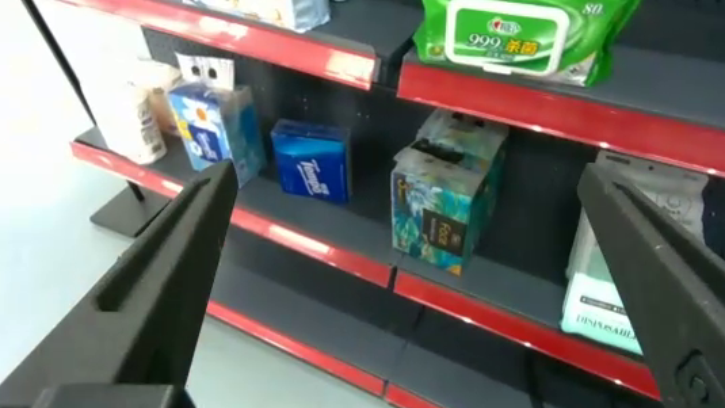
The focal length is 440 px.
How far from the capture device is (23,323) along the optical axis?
155.7cm

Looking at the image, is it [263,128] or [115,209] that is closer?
[263,128]

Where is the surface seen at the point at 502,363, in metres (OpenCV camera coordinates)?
(0.332, 0.380, 1.051)

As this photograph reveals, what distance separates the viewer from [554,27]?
408 mm

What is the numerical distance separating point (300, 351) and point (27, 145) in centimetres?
170.1

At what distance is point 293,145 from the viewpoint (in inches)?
34.27

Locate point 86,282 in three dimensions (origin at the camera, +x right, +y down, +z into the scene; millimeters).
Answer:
(-1004, 285, 1653)

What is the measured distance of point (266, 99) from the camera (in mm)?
1104

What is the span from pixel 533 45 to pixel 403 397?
864 mm

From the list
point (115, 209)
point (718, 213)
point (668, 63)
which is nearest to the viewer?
point (668, 63)

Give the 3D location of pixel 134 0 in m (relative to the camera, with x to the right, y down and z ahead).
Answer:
(-0.350, -0.313, 0.688)

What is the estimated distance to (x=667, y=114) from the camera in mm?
407

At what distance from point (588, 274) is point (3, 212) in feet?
7.159

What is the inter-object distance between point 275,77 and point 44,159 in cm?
161.3

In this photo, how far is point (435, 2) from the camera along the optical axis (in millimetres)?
445

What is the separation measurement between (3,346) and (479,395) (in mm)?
1515

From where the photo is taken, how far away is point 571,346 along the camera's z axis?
67.3 centimetres

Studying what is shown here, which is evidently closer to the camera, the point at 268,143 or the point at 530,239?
the point at 530,239

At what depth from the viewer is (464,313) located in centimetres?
75.3

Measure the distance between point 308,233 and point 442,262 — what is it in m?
0.276

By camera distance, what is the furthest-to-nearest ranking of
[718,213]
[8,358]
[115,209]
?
[115,209]
[8,358]
[718,213]

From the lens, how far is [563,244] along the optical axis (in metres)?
0.812

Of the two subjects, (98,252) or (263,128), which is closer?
(263,128)
